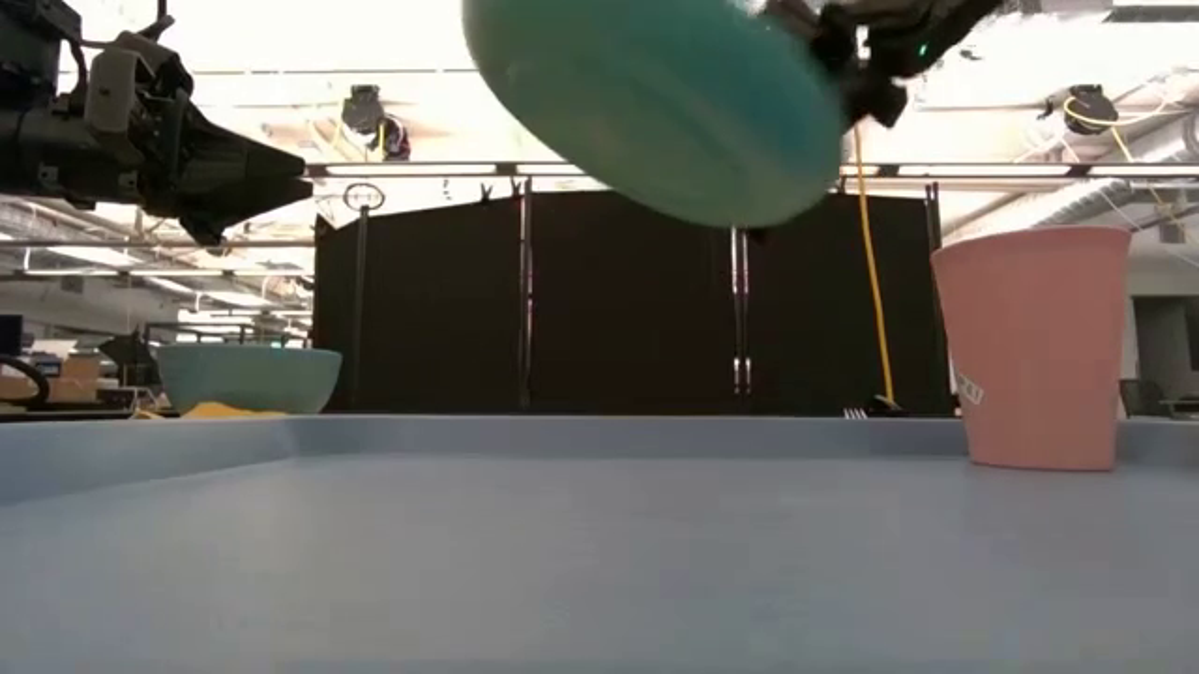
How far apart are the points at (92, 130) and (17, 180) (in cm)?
10.9
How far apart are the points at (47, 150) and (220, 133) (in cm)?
9.7
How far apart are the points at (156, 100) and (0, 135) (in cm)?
9.4
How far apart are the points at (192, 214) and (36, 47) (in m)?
0.13
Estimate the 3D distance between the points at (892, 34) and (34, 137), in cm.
59.7
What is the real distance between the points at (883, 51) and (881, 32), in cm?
1.9
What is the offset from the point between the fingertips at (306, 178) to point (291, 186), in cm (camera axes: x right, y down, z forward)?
-1.8, 0.2, 1.4
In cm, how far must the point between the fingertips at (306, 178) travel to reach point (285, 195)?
2.6
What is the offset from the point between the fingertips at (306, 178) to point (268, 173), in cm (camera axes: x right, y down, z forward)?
-0.9, 0.5, -3.3
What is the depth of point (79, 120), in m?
0.32
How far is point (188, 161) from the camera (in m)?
0.39
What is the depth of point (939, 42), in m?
0.49
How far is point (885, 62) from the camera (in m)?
0.52
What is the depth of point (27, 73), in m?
0.39
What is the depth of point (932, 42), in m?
0.49
